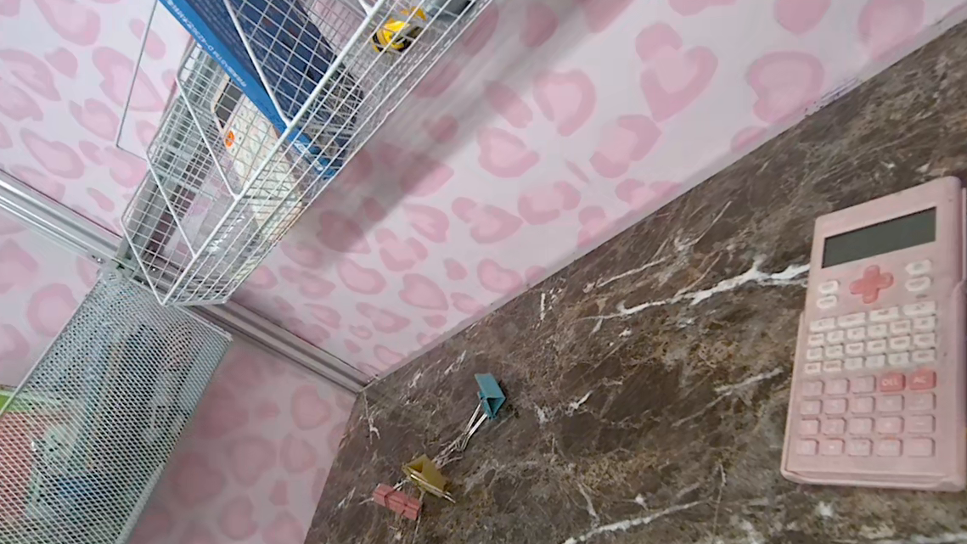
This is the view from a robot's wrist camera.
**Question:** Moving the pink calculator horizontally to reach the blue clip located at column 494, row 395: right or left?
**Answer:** left

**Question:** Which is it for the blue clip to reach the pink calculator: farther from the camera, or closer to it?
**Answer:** closer

